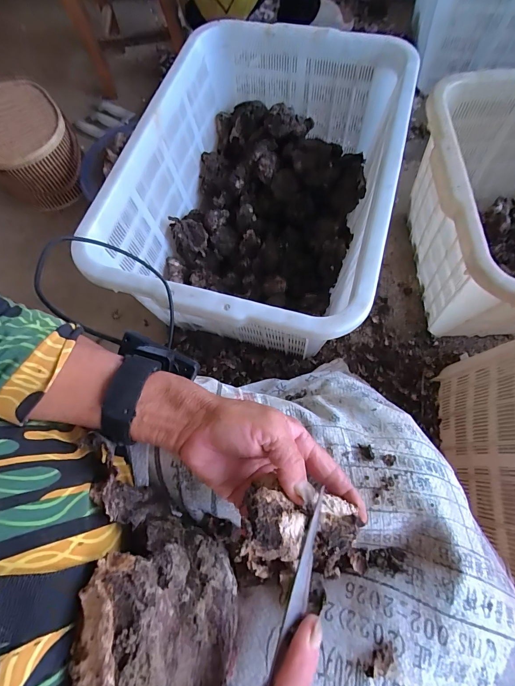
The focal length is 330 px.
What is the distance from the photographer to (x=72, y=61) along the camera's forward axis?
3.490 ft

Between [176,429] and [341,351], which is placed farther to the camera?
[341,351]

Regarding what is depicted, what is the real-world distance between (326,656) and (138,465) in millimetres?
190

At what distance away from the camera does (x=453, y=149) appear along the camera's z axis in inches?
20.35

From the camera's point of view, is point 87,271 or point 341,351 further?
point 341,351

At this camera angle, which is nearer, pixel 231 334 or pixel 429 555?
pixel 429 555

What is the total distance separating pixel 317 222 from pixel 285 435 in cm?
54.7

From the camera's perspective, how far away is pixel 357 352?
2.328 feet

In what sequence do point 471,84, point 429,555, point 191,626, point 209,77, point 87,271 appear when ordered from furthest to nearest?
point 209,77 > point 471,84 > point 87,271 > point 429,555 > point 191,626

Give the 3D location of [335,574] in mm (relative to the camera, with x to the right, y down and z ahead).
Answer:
(61, 183, 258)

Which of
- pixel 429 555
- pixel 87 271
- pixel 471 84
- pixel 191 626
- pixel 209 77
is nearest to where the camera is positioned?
pixel 191 626

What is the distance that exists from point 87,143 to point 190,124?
19.02 inches

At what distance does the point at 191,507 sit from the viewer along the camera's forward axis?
27.5 cm

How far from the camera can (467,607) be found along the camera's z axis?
227 mm

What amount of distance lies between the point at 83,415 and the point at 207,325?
1.359 feet

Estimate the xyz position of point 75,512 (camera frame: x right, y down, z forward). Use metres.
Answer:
(-0.120, 0.112, 0.218)

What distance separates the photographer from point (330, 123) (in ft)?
2.704

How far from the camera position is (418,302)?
2.427 ft

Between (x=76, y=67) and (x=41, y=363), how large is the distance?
4.243ft

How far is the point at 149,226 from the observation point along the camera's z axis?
0.652m

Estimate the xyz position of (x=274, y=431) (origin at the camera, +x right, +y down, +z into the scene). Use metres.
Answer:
(0.011, 0.059, 0.221)

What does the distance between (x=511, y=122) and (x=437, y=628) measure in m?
0.847

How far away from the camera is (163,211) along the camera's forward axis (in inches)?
26.65
